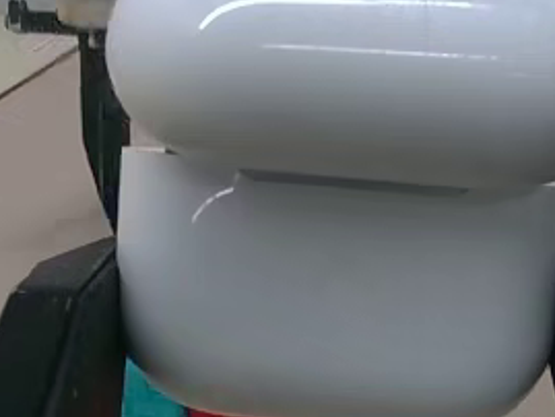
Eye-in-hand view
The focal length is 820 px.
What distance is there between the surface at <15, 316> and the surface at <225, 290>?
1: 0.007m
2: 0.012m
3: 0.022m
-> 3: 0.022m
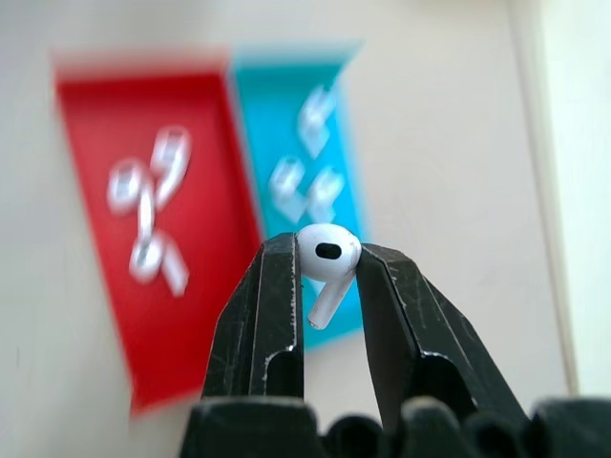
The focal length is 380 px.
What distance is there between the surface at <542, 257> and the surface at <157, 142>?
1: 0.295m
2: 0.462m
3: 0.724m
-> 1: 0.295m
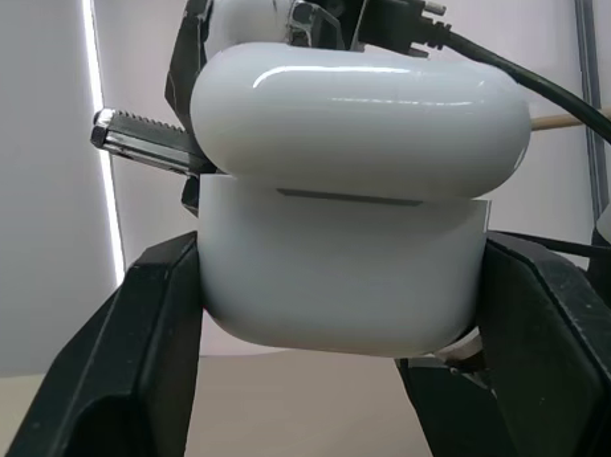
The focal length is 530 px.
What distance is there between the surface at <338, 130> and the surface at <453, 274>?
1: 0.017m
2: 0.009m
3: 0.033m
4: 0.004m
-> 3: 0.033m
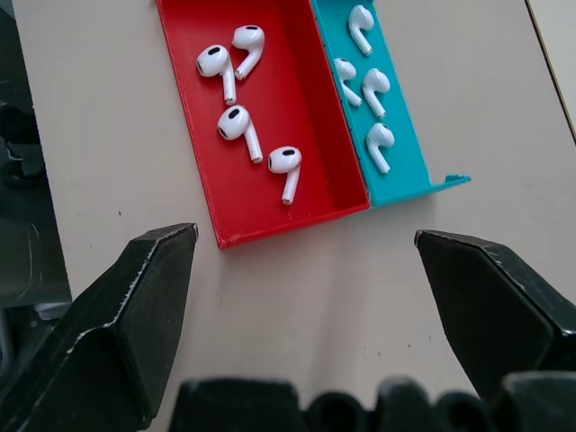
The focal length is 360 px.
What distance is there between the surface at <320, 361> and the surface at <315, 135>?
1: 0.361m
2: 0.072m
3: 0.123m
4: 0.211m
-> 3: 0.123m
